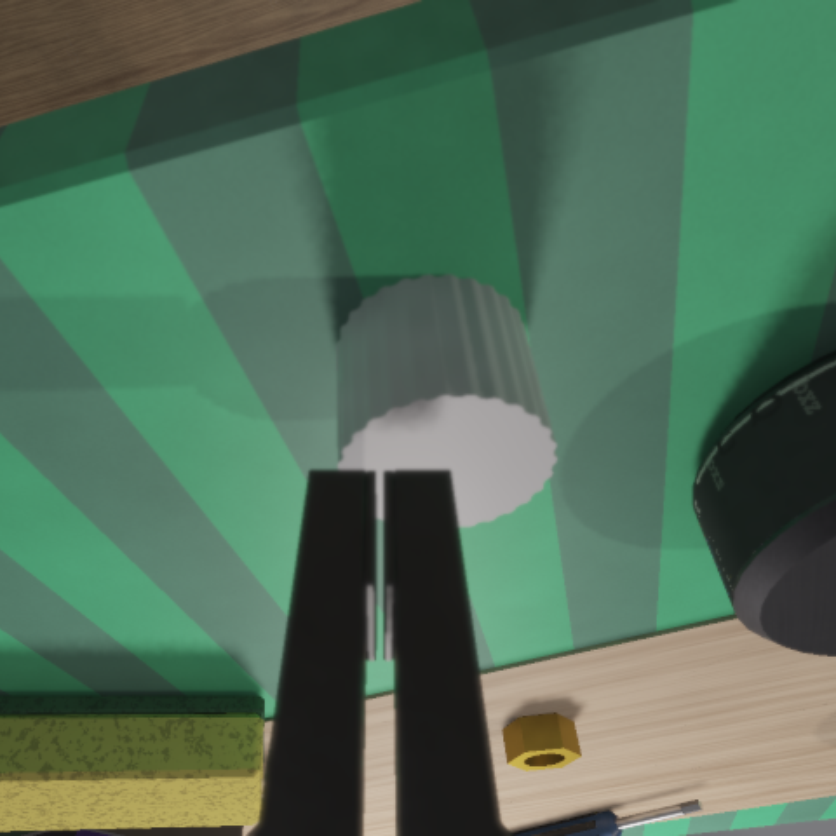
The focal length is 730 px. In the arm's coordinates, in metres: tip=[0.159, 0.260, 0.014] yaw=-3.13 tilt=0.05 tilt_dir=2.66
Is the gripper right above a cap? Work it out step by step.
Cap: pixel (444, 394)
Where the gripper would land: (376, 457)
Offset right in the picture ≈ 0.010 m
Offset up in the picture ≈ 0.015 m
Picture right, in the arm's axes = (cos(yaw), sin(yaw)) = (cos(-3.13), sin(-3.13)) = (-1.000, -0.012)
Picture up, in the arm's axes = (-sin(yaw), cos(yaw)) = (0.012, -1.000)
Move = offset right * picture right + offset up * picture up = 0.010 * (-1.000, -0.012) + 0.015 * (0.012, -1.000) = (-0.010, -0.015) m
New position = tip + move = (0.159, 0.260) + (-0.010, -0.015) = (0.149, 0.245) m
Distance to move = sqrt((-0.010)^2 + (-0.015)^2) = 0.018 m
Lined up (within 0.02 m)? 0.018 < 0.02, so yes
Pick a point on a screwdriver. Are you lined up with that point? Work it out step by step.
Screwdriver: pixel (608, 821)
Where the gripper would land: (376, 457)
Offset right in the picture ≈ 0.127 m
Offset up in the picture ≈ -0.355 m
Picture right, in the arm's axes = (cos(yaw), sin(yaw)) = (cos(-3.13), sin(-3.13)) = (-1.000, -0.012)
Picture up, in the arm's axes = (-sin(yaw), cos(yaw)) = (0.012, -1.000)
Move = offset right * picture right + offset up * picture up = 0.127 * (-1.000, -0.012) + (-0.355) * (0.012, -1.000) = (-0.131, 0.353) m
New position = tip + move = (0.159, 0.260) + (-0.131, 0.353) = (0.028, 0.613) m
Distance to move = sqrt((-0.131)^2 + 0.353^2) = 0.377 m
Lined up (within 0.02 m)? 0.377 >= 0.02, so no
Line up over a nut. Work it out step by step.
Nut: pixel (540, 739)
Where the gripper would land: (376, 457)
Offset right in the picture ≈ 0.064 m
Offset up in the picture ≈ -0.202 m
Picture right, in the arm's axes = (cos(yaw), sin(yaw)) = (cos(-3.13), sin(-3.13)) = (-1.000, -0.012)
Picture up, in the arm's axes = (-sin(yaw), cos(yaw)) = (0.012, -1.000)
Move = offset right * picture right + offset up * picture up = 0.064 * (-1.000, -0.012) + (-0.202) * (0.012, -1.000) = (-0.066, 0.201) m
New position = tip + move = (0.159, 0.260) + (-0.066, 0.201) = (0.093, 0.461) m
Distance to move = sqrt((-0.066)^2 + 0.201^2) = 0.212 m
Lined up before the move (within 0.02 m)? 0.212 >= 0.02, so no
